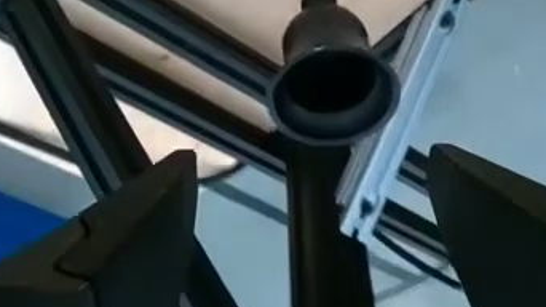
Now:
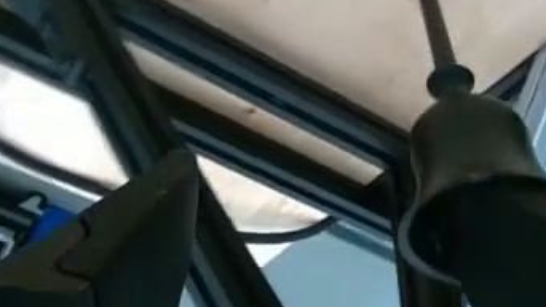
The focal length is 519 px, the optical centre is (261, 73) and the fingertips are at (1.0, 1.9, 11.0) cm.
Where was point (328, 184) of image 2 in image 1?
[237, 131]
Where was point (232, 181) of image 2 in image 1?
[150, 127]
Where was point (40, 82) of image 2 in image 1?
out of view
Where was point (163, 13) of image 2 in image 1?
out of view
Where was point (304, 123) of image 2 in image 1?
[215, 70]
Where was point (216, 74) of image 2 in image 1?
[133, 19]
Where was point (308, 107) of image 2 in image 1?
[218, 55]
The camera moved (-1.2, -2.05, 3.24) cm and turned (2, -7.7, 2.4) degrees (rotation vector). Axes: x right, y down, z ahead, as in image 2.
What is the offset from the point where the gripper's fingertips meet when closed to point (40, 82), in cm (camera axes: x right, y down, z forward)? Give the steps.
Same point in image 1: out of view, so can't triangulate
Depth ≈ 32.8 cm
Right of the camera = (x - centre x) * depth / focal length = (40 - 261) * 32.8 / 519 = -14.0 cm
Down from the camera = (y - centre y) * depth / focal length = (82 - 73) * 32.8 / 519 = 0.6 cm
Offset = (right, down, depth) - fingertips = (-14.0, 0.6, 32.8) - (1.0, 1.9, 11.0) = (-15.0, -1.3, 21.8) cm
Between the fingers? no
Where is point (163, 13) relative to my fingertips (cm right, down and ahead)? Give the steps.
Same point in image 1: out of view, so can't triangulate
Depth ≈ 27.6 cm
Right of the camera = (x - centre x) * depth / focal length = (163 - 261) * 27.6 / 519 = -5.2 cm
Down from the camera = (y - centre y) * depth / focal length = (13 - 73) * 27.6 / 519 = -3.2 cm
Offset = (right, down, depth) - fingertips = (-5.2, -3.2, 27.6) - (1.0, 1.9, 11.0) = (-6.2, -5.1, 16.6) cm
Between the fingers? no
